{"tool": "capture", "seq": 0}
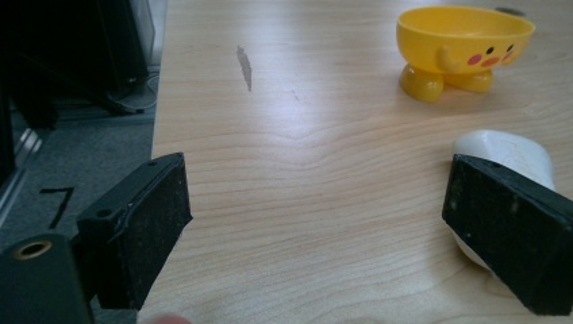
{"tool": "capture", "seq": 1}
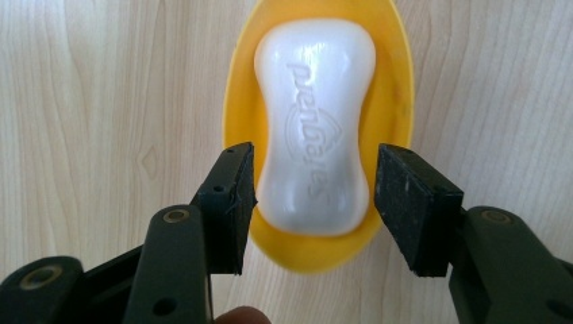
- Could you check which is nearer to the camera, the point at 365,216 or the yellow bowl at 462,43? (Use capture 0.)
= point at 365,216
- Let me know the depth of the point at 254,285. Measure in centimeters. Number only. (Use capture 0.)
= 12.5
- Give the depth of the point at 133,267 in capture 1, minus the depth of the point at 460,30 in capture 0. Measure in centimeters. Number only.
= -19.6
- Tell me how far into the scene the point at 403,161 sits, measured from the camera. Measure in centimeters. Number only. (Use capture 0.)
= 18.9
